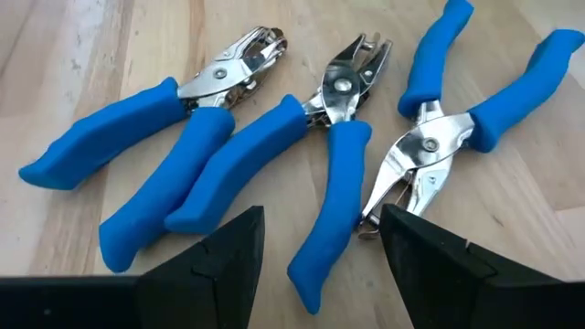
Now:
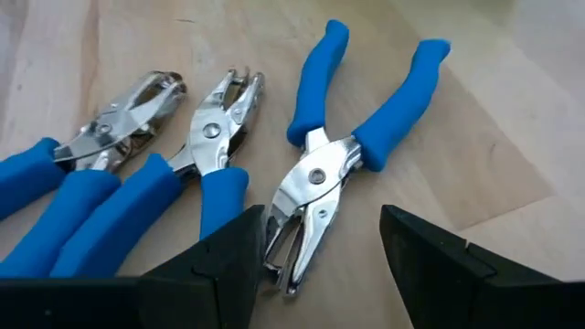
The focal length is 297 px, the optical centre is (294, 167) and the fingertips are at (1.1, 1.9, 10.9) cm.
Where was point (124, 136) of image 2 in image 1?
[237, 82]
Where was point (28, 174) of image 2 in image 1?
[154, 105]
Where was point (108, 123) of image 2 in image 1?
[223, 69]
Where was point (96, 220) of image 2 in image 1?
[228, 151]
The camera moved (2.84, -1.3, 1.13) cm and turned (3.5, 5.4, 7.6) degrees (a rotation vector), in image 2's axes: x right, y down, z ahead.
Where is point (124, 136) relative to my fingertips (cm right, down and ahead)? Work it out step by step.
Match in image 1: (237, 82)
Lens distortion: small
Corrected for the turn = (237, 82) rotated by (-3.5, -5.4, -7.6) degrees = (199, 110)
Disparity in x = 199 - 124 = 75 px
Pixels from centre = 199 - 294 = -95 px
Depth = (focal length · move right - pixels from centre · move ahead) / disparity = (297 · 2.84 - (-95) · 1.13) / 75 = (843.48 - (-107.35)) / 75 = 950.83 / 75 = 12.7 cm
Right of the camera = (x - centre x) · depth / focal length = (124 - 294) · 12.7 / 297 = -7.3 cm
Down from the camera = (y - centre y) · depth / focal length = (136 - 167) · 12.7 / 297 = -1.3 cm
Offset = (right, down, depth) - fingertips = (-7.3, -1.3, 12.7) - (1.1, 1.9, 10.9) = (-8.4, -3.2, 1.8) cm
Between the fingers? no
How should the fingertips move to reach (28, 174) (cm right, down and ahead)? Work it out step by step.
Match in image 1: (154, 105)
Lens distortion: small
Corrected for the turn = (154, 105) rotated by (-3.5, -5.4, -7.6) degrees = (113, 143)
Disparity in x = 113 - 28 = 85 px
Pixels from centre = 113 - 294 = -181 px
Depth = (focal length · move right - pixels from centre · move ahead) / disparity = (297 · 2.84 - (-181) · 1.13) / 85 = (843.48 - (-204.53)) / 85 = 1048.01 / 85 = 12.3 cm
Right of the camera = (x - centre x) · depth / focal length = (28 - 294) · 12.3 / 297 = -11.0 cm
Down from the camera = (y - centre y) · depth / focal length = (174 - 167) · 12.3 / 297 = 0.3 cm
Offset = (right, down, depth) - fingertips = (-11.0, 0.3, 12.3) - (1.1, 1.9, 10.9) = (-12.1, -1.6, 1.4) cm
Between the fingers? no
